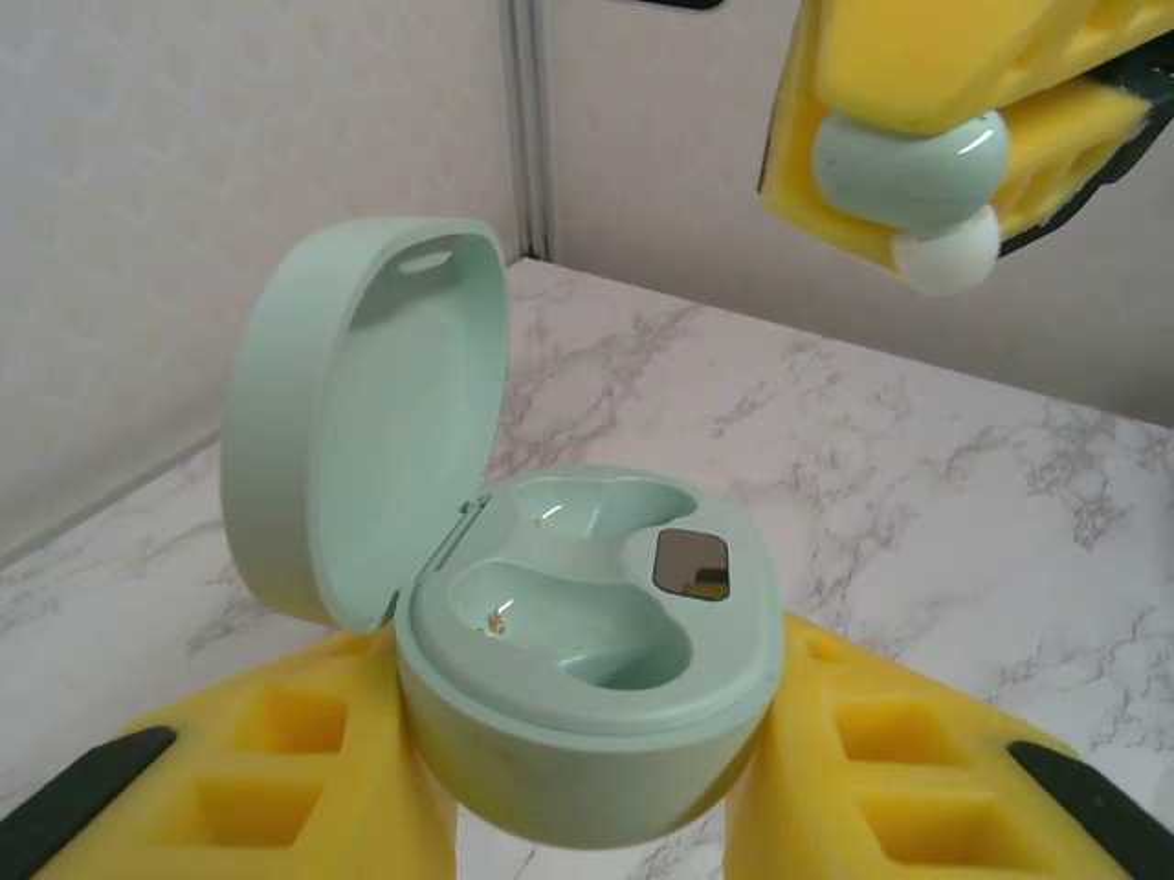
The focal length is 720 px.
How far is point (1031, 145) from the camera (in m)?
0.094
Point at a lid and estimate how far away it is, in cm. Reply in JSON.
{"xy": [369, 374], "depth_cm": 8.2}
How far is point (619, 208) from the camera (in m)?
0.830
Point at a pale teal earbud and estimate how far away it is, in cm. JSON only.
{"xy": [927, 187], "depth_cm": 7.9}
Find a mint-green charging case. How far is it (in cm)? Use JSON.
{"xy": [589, 613], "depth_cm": 7.5}
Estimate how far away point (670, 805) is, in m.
0.062
